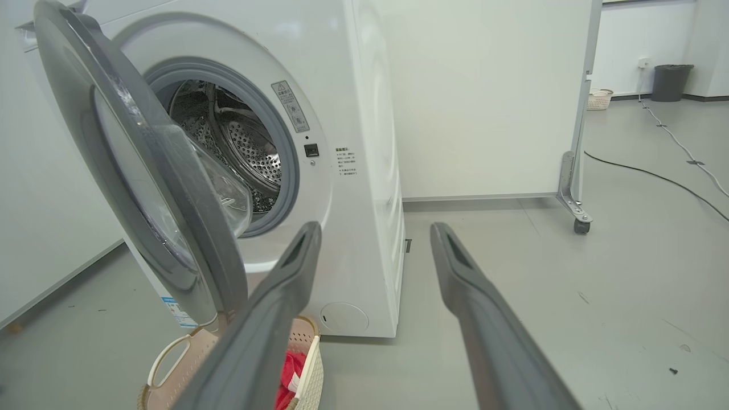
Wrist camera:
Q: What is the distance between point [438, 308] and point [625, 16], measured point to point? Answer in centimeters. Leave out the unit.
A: 350.9
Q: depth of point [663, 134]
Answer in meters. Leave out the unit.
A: 1.638
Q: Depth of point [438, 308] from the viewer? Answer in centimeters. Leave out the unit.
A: 70.7
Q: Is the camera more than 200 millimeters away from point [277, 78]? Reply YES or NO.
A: YES
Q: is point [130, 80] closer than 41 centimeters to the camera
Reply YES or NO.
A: YES
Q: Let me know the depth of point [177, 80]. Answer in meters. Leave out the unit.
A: 0.438
